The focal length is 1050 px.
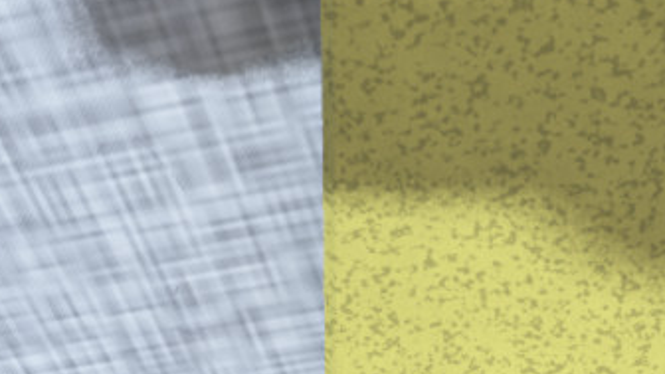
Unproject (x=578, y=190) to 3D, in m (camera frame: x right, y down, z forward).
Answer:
(0.035, 0.001, 0.147)

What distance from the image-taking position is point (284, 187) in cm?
19.3

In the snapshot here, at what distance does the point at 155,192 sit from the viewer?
19.6 centimetres

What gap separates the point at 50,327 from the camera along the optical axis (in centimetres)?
21.7

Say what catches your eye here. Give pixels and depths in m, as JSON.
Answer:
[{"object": "sponge", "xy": [553, 181], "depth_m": 0.146}]

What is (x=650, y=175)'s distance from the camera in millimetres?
144

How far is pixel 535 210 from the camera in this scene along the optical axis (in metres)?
0.15

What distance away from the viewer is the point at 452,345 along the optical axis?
6.49 inches

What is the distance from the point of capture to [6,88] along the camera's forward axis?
18.7cm

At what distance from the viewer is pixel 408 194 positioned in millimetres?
150
